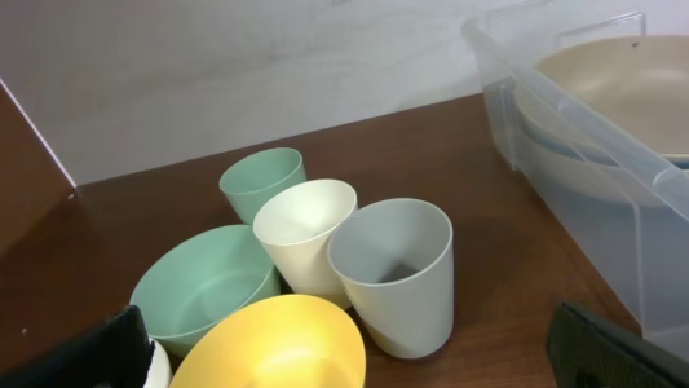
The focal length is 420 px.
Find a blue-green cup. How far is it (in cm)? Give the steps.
Pixel: (269, 171)
Opposite edges: (230, 203), (296, 151)
Apparent span = √((296 - 230)² + (203 - 151)²) = 84 px
Real span ≈ 7.7 cm
Distance from the camera = focal length · real span / apparent span = 420 · 7.7 / 84 = 38.5 cm
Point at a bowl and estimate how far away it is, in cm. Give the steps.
Pixel: (278, 360)
Opposite edges: (191, 352), (363, 352)
Apparent span = 363 - 191 = 172 px
Real span ≈ 10.8 cm
Distance from the camera = focal length · real span / apparent span = 420 · 10.8 / 172 = 26.4 cm
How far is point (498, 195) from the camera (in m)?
0.39
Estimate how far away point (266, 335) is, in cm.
28.6
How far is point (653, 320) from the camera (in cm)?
23.9
